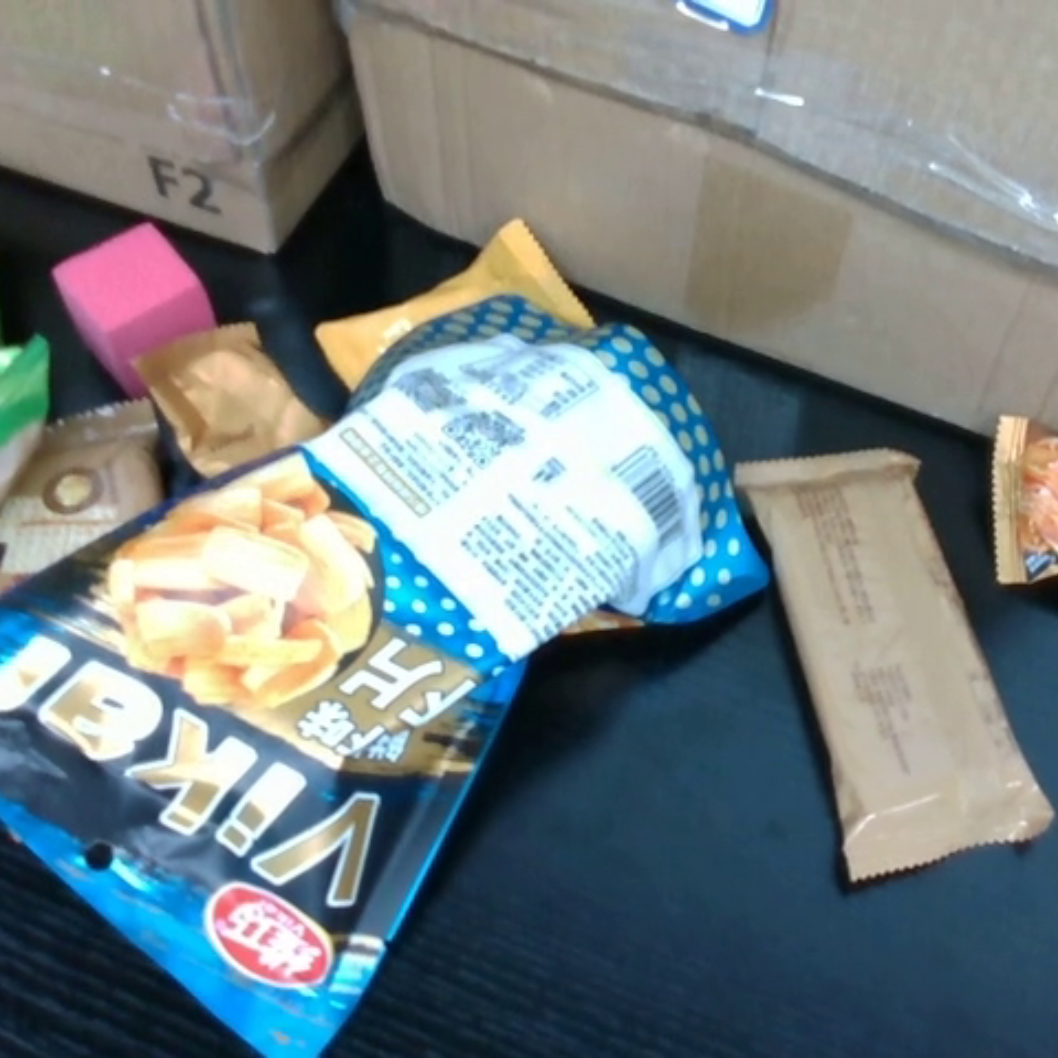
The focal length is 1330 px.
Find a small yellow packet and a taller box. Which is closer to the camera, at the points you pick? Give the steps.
Small yellow packet: pixel (223, 395), depth: about 43.5 cm
Taller box: pixel (937, 203), depth: about 38.9 cm
Depths: 38.9 < 43.5
Closer to the camera: taller box
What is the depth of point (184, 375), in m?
0.435
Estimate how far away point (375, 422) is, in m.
0.392
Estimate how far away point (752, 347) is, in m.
0.498
